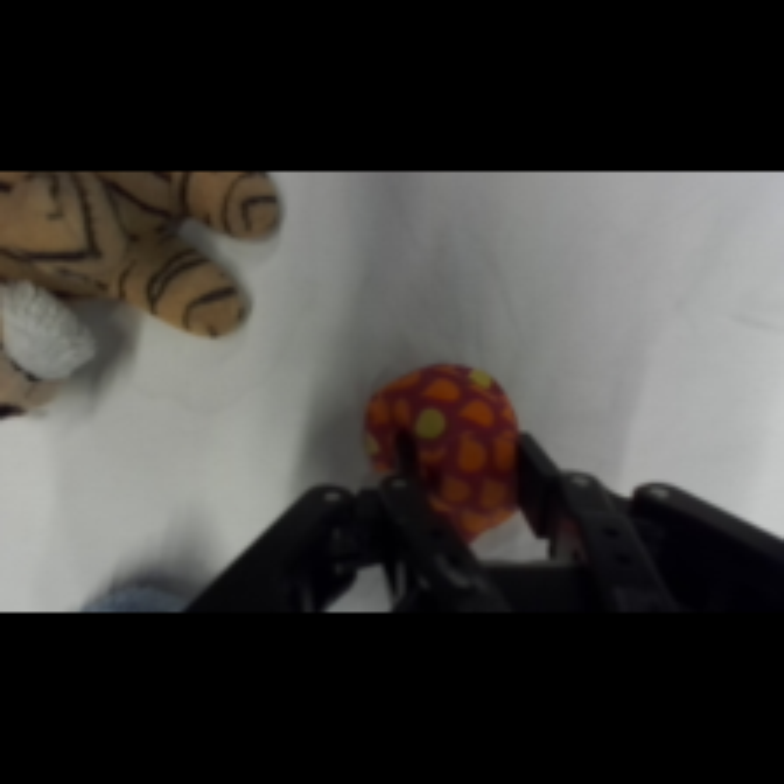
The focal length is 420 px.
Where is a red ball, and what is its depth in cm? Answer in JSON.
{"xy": [446, 439], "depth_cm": 14.1}
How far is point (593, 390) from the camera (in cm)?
19.3
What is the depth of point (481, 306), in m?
0.185
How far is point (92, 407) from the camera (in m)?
0.168
